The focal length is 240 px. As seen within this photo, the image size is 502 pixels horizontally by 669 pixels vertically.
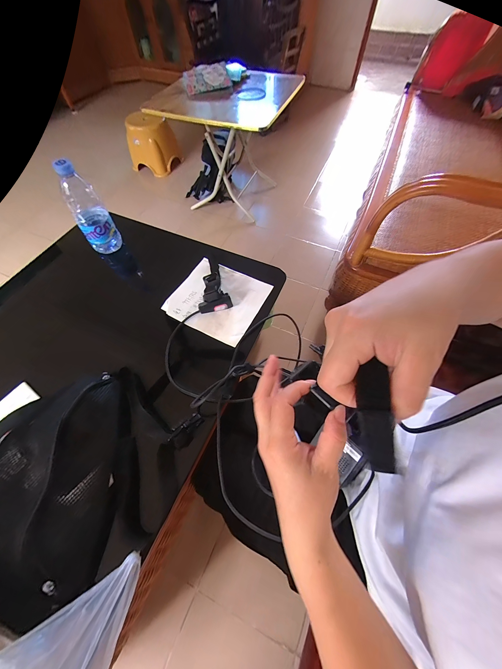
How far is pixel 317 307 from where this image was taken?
1.286 m

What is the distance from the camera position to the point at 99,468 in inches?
14.54

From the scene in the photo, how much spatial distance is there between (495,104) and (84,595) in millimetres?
2260

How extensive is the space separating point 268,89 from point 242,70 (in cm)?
84.3

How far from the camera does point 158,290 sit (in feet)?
2.466

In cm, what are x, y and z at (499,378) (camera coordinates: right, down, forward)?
(24.5, 4.3, 23.4)

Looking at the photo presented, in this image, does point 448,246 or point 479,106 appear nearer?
point 448,246

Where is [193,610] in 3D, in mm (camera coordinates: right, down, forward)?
(-160, 770, 683)

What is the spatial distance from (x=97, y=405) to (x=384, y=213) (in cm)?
77.2

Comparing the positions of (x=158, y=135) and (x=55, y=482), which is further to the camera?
(x=158, y=135)

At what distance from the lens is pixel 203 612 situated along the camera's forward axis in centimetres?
68.0

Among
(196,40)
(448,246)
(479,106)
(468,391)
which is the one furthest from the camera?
(196,40)

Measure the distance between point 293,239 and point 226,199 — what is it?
1.657ft

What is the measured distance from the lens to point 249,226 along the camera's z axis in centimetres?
151.2

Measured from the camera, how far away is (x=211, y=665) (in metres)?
0.637

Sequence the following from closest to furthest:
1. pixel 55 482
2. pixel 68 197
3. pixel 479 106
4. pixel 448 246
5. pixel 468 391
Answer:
pixel 468 391
pixel 55 482
pixel 68 197
pixel 448 246
pixel 479 106

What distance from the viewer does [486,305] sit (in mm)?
228

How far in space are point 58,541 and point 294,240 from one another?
143.2 centimetres

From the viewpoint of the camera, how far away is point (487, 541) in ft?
0.569

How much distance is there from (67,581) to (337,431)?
38.9 centimetres

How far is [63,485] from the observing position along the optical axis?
0.331 metres

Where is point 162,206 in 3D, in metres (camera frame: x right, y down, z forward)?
(-0.650, -0.948, 1.745)
